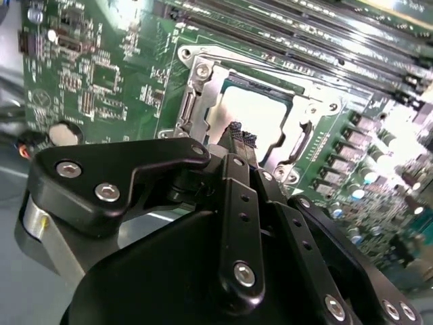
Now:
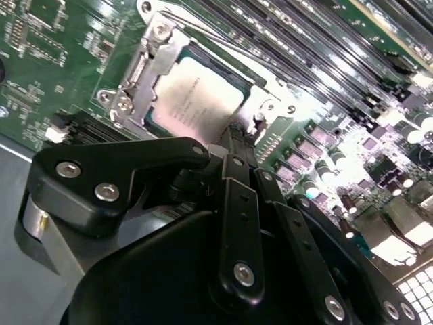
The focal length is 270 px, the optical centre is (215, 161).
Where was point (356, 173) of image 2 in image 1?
[412, 150]
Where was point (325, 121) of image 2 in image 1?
[369, 109]
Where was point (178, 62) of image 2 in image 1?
[223, 93]
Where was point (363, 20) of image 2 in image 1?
[387, 16]
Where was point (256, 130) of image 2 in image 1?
[303, 133]
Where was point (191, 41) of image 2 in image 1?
[230, 72]
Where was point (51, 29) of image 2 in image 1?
[112, 92]
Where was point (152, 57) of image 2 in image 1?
[199, 94]
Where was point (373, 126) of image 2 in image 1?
[419, 105]
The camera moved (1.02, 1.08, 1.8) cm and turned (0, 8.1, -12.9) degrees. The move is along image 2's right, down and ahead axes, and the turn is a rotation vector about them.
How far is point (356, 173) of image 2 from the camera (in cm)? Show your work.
Match in image 1: (412, 150)
Lens distortion: small
With the camera's turn undone = (412, 150) rotated by (0, -8.1, 12.9) degrees = (357, 187)
Shift in y = 187 − 173 = 14 px
Pixels from centre = 187 − 161 = 26 px
Depth = (focal length × move down − pixels from centre × move ahead) / shift = (270 × 1.08 − 26 × 1.8) / 14 = (291.6 − 46.8) / 14 = 244.8 / 14 = 17.5 cm
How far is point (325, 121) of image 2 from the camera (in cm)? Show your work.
Match in image 1: (369, 109)
Lens distortion: small
With the camera's turn undone = (369, 109) rotated by (0, -8.1, 12.9) degrees = (329, 142)
Shift in y = 142 − 121 = 21 px
Pixels from centre = 142 − 161 = -19 px
Depth = (focal length × move down − pixels from centre × move ahead) / shift = (270 × 1.08 − (-19) × 1.8) / 21 = (291.6 − (-34.2)) / 21 = 325.8 / 21 = 15.5 cm
